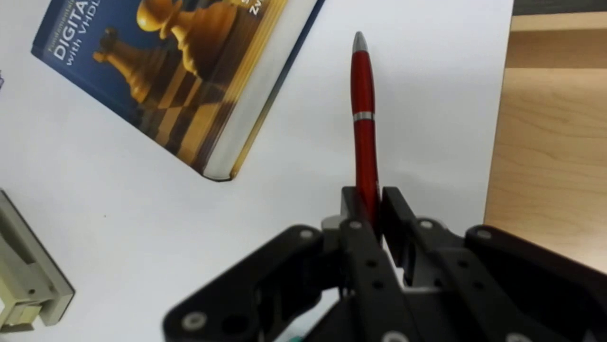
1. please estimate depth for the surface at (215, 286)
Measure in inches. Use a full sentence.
Measured from the camera, the surface at (215, 286) is 3.7 inches away.
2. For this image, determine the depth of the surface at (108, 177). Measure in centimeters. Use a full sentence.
The camera sees the surface at (108, 177) at a depth of 33.4 centimeters.
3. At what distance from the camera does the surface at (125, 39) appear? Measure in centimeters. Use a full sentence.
From the lens, the surface at (125, 39) is about 27.8 centimeters away.
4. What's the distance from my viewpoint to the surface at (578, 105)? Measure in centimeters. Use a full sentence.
In this image, the depth of the surface at (578, 105) is roughly 31.6 centimeters.
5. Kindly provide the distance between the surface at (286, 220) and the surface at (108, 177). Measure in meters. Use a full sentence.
Taking depth into account, the surface at (286, 220) and the surface at (108, 177) are 0.194 meters apart.
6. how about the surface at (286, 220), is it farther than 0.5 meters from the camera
No.
